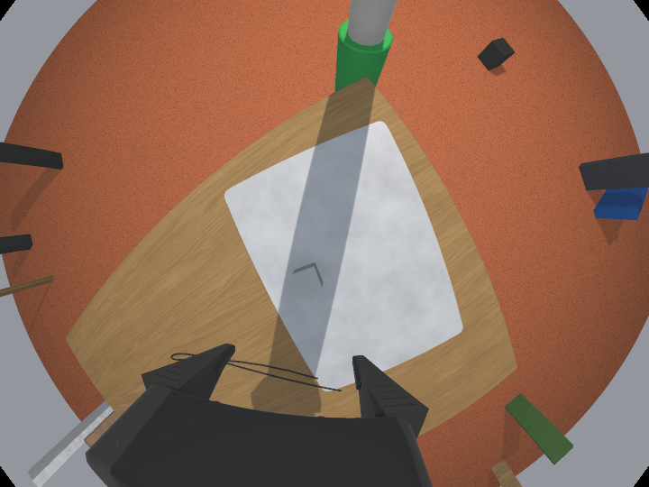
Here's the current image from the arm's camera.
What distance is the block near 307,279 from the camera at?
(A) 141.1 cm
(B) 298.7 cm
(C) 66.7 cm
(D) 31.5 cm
D
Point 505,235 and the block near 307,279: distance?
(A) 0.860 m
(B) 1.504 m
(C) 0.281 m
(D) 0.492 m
B
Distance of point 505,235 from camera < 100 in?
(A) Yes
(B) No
A
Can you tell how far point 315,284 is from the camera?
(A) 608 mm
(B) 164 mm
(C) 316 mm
C
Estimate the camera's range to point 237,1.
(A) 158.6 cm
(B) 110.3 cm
B
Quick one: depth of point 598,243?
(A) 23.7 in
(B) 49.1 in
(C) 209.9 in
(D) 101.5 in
B
